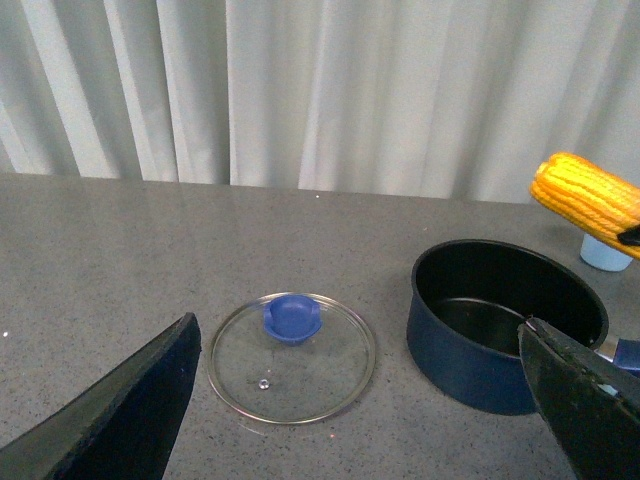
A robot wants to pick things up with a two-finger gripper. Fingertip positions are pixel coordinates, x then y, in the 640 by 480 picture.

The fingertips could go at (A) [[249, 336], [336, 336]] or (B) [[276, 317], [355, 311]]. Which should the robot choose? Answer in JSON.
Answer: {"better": "A", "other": "finger_hits_object"}

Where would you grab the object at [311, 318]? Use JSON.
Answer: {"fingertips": [[254, 339], [331, 335]]}

